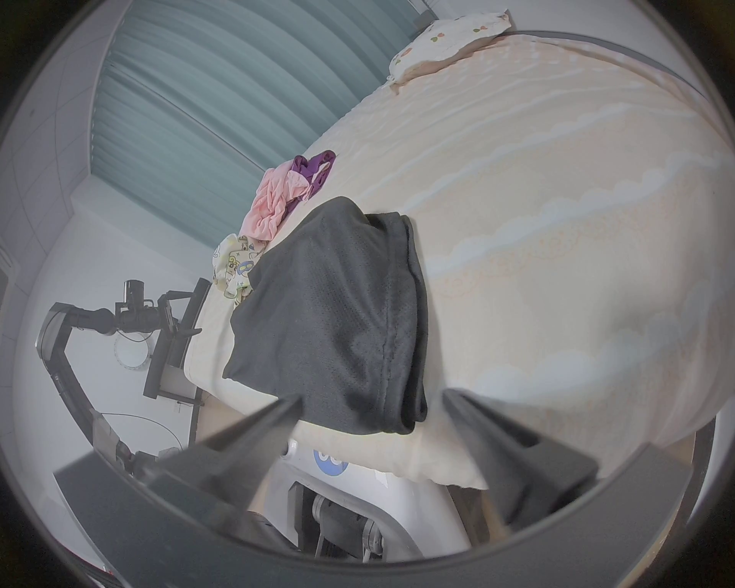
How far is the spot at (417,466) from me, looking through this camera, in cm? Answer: Estimated at 8.8 centimeters.
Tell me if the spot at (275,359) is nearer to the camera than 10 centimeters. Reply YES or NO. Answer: NO
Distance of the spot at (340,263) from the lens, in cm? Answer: Approximately 13.1 centimeters.
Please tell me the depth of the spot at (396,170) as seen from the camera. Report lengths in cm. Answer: It's 21.2 centimeters away.
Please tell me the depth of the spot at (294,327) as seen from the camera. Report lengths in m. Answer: 0.164 meters from the camera.
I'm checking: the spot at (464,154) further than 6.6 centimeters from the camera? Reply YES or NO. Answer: YES
